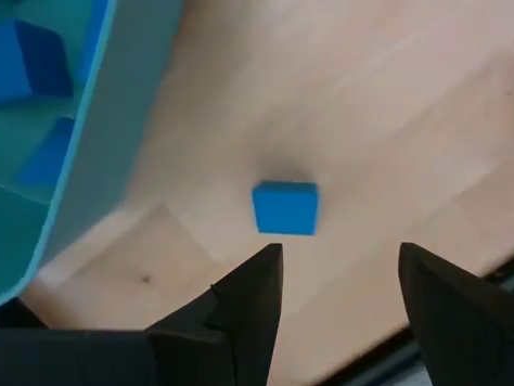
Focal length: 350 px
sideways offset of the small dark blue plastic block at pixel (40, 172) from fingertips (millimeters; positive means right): -158
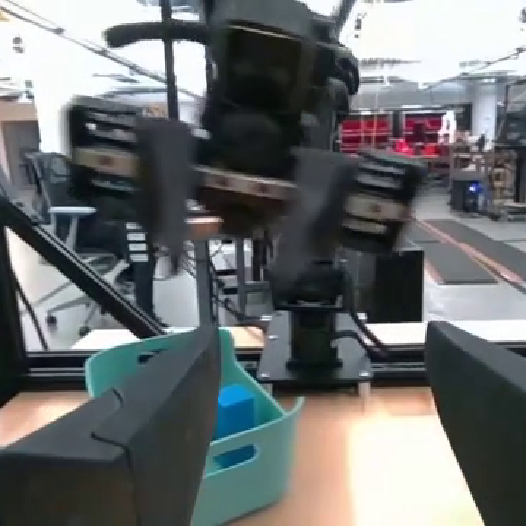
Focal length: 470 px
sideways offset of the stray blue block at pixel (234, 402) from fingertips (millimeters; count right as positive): -53
